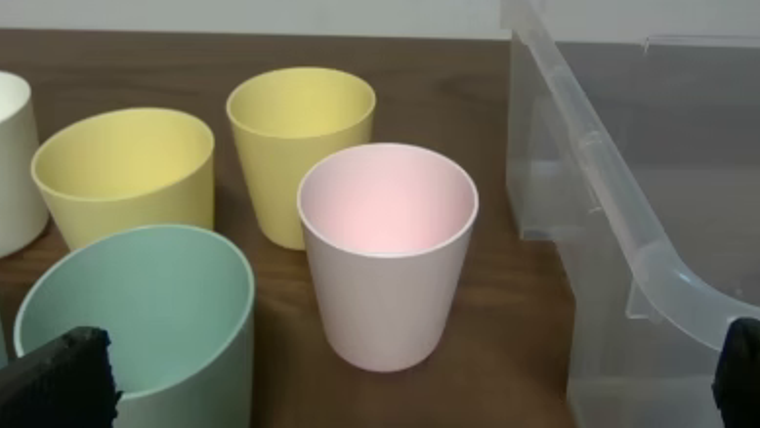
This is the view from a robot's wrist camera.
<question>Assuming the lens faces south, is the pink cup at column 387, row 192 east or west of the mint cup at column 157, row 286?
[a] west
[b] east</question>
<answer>a</answer>
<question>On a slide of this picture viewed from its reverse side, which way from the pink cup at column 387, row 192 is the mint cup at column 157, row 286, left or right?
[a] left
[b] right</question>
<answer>b</answer>
